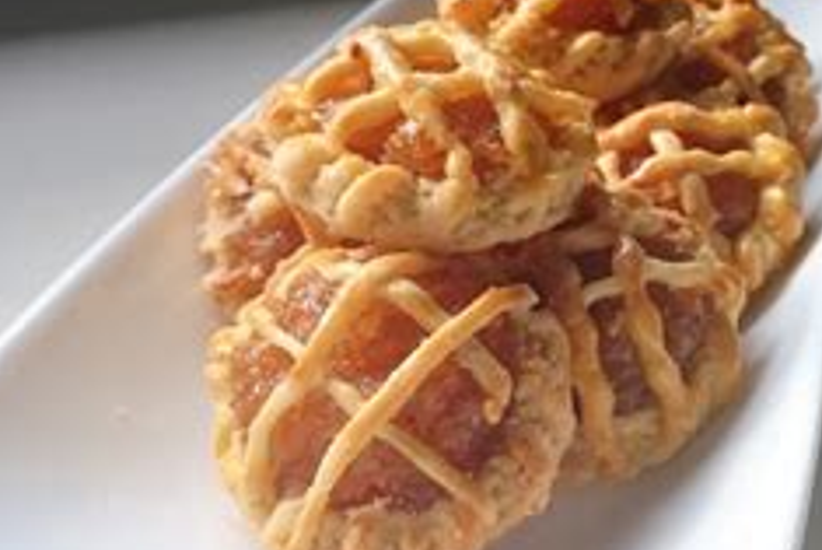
What's the depth to the baked pastry crust near (386, 411)? Tell me briefly.
Answer: About 36.1 centimeters from the camera.
Camera-to-point at (327, 359) range? Tell me briefly.
Answer: 36.6 centimeters, roughly.
From the camera, how far is the crumbly pastry base near (442, 520)? Tell me briefly.
Answer: It's about 36.4 centimeters away.
camera to the glossy jam topping near (369, 369) distance pls
Tell me briefly.
Answer: Roughly 37.1 centimeters from the viewpoint.
Could you tell me how far apart the baked pastry crust near (386, 411) and the crumbly pastry base near (442, 520) really are? Tell me briefly.
Answer: Straight line: 2.1 centimeters.
Work out how far the stack of tarts is from the camera's viewpoint. Tell me briefly.
Answer: Depth: 37.8 centimeters.
In this picture, how far from the camera is the point at (529, 162)? Tell me briefly.
Answer: 37.5 centimeters or so.
Please tell me the depth of the point at (491, 159) as seen from the camera. Tell me briefly.
Answer: I'd say 37.4 centimeters.
